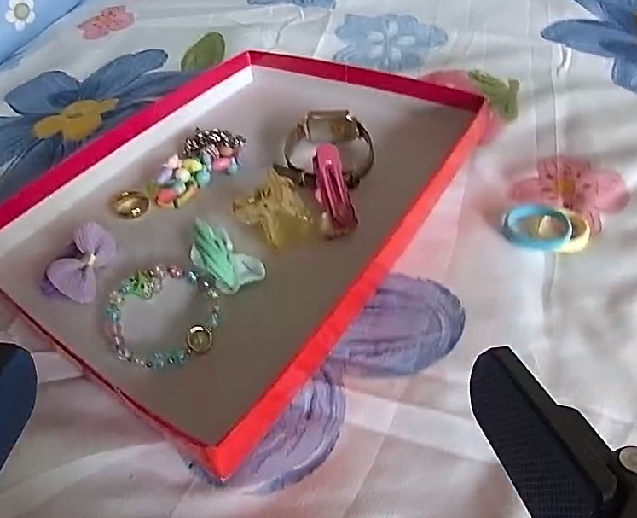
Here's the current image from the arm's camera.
Measure how much further back the shallow red box seen at (419, 217) is relative to the spot at pixel (455, 354). I need it in m.
0.045 meters

how far is the shallow red box seen at (419, 217) from the spot at pixel (558, 478) in real life
I need it in m.
0.202 meters

Figure out whether the watch seen at (328, 131) or the pink clip seen at (335, 189) is nearer the camera.
the pink clip

How far does the camera sit from the yellow clip seen at (278, 215) in m?
0.273 meters

Is the spot at pixel (422, 43) more than 0.2 meters from where the picture was taken?
yep

what is distance between the yellow clip seen at (278, 215) and the pink clip seen at (335, 189)
I need it in m.
0.039 meters

What's the camera depth reading for the spot at pixel (356, 37) in m?
0.487 meters

